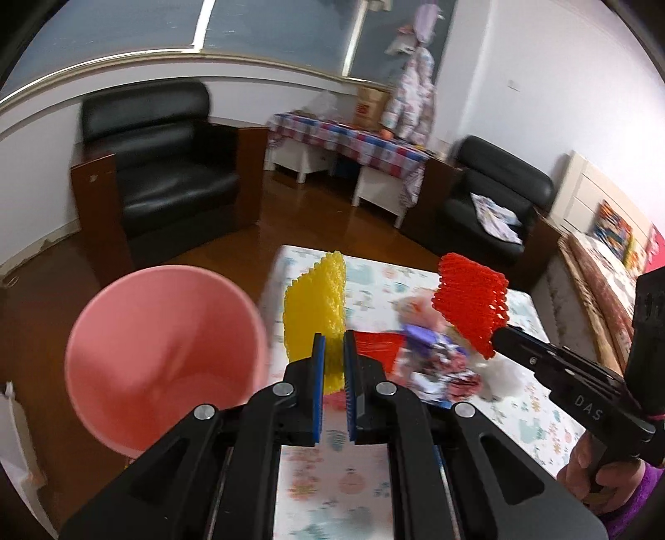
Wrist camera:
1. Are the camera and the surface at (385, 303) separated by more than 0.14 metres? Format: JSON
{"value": true}
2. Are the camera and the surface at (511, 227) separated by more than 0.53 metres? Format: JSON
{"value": true}
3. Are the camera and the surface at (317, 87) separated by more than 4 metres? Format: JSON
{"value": false}
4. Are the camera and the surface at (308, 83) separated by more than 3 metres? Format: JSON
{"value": false}
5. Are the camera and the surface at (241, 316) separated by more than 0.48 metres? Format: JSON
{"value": false}
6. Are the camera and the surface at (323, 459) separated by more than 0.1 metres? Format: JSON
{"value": true}
